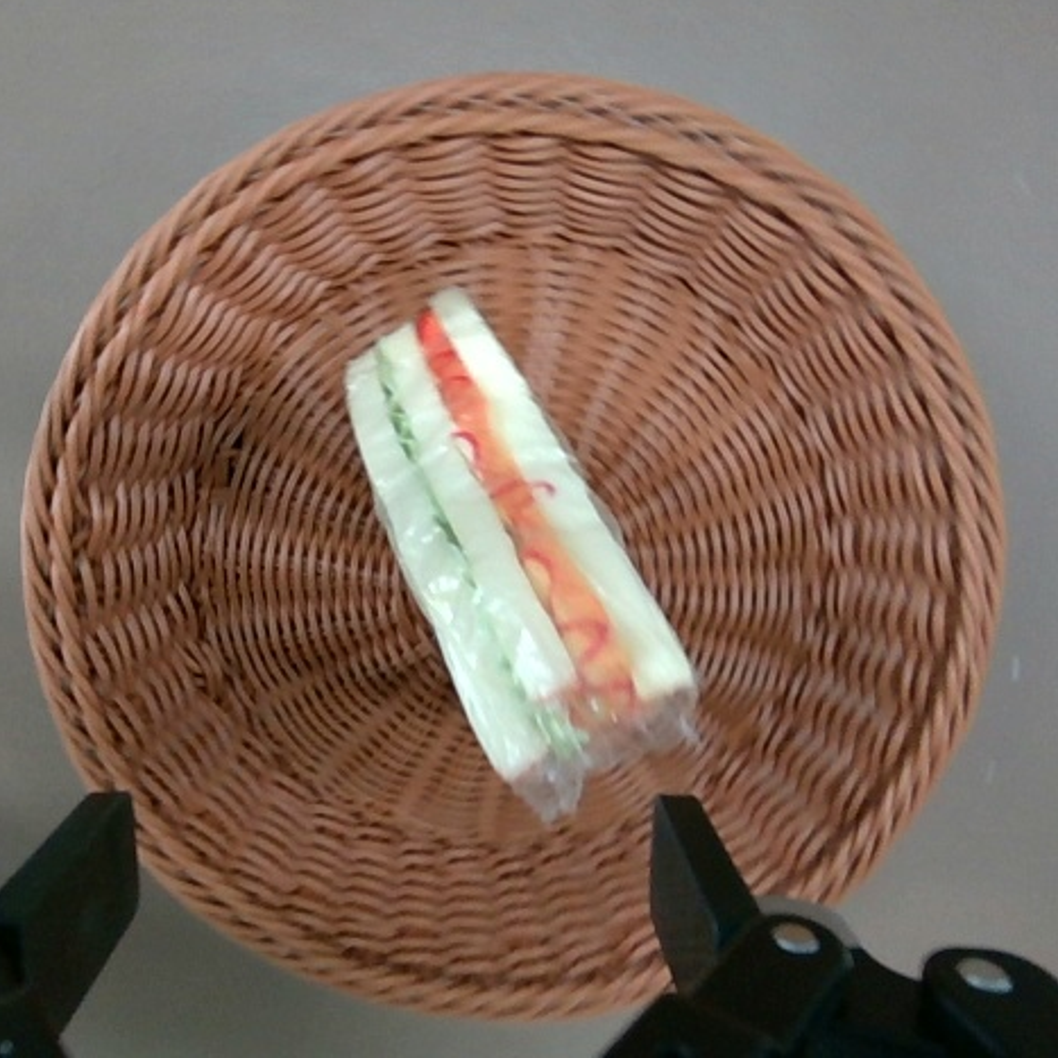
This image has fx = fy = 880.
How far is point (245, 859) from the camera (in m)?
0.294
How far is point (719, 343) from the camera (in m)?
0.286
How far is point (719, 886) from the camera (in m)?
0.116
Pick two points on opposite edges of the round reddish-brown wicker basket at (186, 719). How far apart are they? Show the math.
Physical span ~ 28.7 cm
Edges: (77, 765), (940, 318)
Apparent span = sqrt((940 - 77)**2 + (765 - 318)**2) = 972 px
